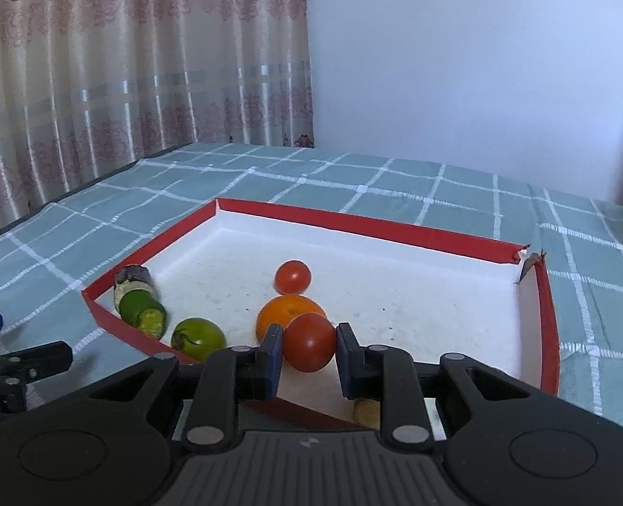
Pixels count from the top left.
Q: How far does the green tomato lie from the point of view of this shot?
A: 7.7 inches or so.
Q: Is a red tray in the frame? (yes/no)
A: Yes.
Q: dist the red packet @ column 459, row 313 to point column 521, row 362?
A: This image doesn't seem to have a red packet in it.
